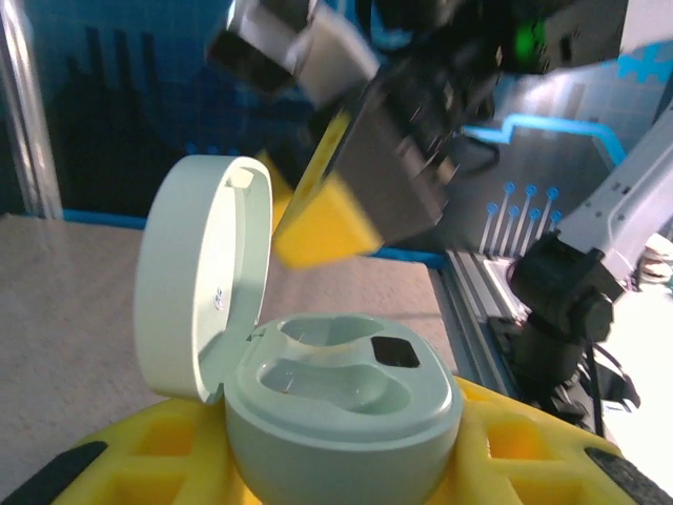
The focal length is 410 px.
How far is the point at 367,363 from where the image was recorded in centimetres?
6.8

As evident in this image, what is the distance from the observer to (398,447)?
2.06 inches

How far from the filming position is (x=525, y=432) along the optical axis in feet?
0.218

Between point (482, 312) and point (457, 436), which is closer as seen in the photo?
point (457, 436)

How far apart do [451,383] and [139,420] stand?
0.174 feet

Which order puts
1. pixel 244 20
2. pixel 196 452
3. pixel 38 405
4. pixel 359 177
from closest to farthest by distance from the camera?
pixel 196 452 < pixel 359 177 < pixel 244 20 < pixel 38 405

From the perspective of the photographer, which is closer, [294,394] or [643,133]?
[294,394]

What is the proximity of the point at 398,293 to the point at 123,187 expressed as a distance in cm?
52.0

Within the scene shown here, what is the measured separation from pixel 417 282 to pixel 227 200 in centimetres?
54.7

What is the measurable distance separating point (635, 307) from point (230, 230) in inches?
27.94

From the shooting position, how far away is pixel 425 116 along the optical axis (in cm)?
18.2

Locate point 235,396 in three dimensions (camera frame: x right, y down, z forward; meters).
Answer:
(-0.015, 0.022, 0.062)

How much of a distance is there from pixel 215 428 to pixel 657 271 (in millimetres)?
815

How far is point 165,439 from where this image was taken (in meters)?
0.068

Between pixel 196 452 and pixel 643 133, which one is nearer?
pixel 196 452

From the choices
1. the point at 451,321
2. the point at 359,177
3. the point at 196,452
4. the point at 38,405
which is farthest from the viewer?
the point at 451,321

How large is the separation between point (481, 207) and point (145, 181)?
1.919ft

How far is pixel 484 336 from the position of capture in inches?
19.87

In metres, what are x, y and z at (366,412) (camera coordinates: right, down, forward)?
(0.004, 0.024, 0.061)

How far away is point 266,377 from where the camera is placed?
0.217 feet

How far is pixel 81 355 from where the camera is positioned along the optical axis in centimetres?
40.4

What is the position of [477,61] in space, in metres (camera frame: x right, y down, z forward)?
(0.083, -0.112, 0.240)

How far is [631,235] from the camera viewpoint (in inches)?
14.03
